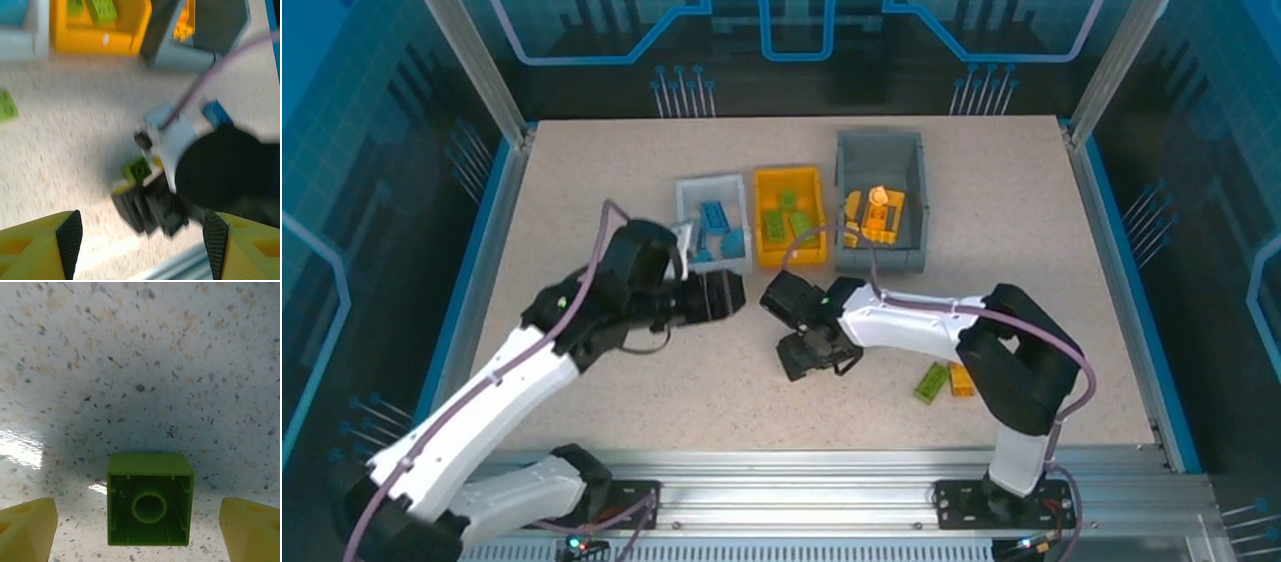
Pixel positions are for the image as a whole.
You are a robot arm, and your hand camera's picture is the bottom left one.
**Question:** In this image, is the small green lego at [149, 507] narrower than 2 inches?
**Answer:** yes

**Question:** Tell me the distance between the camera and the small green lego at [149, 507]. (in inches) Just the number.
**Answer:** 3.6

